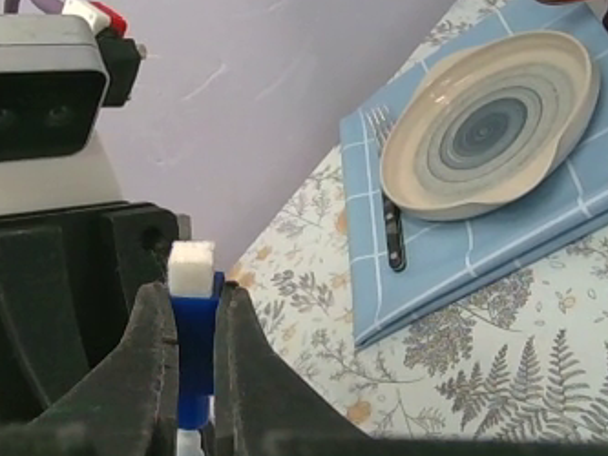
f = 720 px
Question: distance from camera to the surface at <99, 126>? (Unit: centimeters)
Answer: about 71.0 cm

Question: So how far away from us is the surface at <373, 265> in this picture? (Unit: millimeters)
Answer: about 601 mm

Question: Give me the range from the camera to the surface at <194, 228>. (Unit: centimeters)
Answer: about 78.6 cm

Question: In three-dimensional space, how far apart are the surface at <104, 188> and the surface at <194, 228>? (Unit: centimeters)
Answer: about 55.8 cm

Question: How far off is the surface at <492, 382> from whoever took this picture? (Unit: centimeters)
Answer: about 46.4 cm

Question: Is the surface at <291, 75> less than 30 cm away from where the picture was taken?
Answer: no

